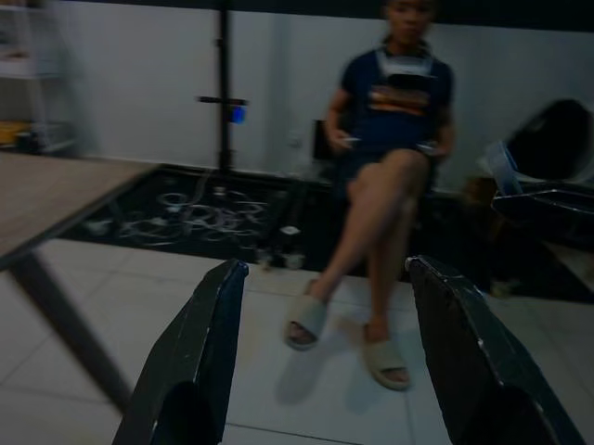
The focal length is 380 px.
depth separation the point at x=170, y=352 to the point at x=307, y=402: 924 mm.
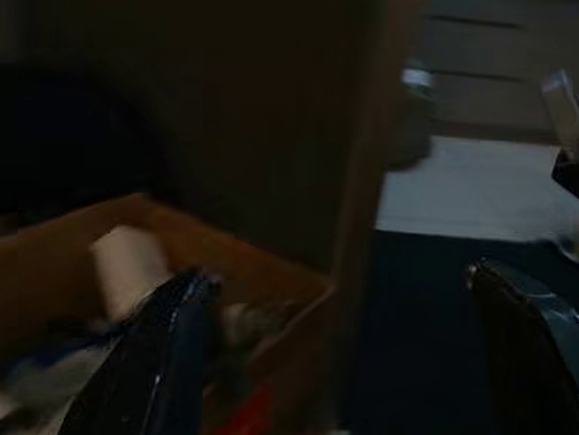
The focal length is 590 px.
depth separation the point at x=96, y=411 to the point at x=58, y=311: 635 mm.
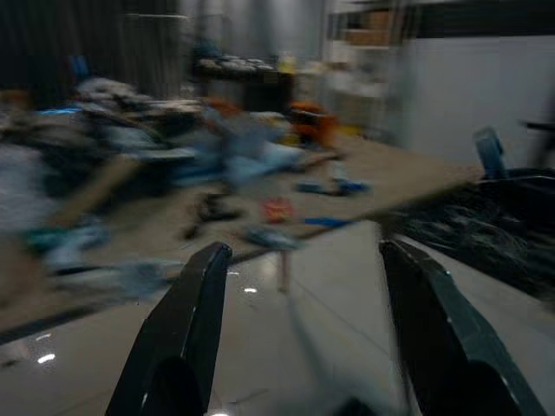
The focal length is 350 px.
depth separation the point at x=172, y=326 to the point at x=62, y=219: 392 mm.
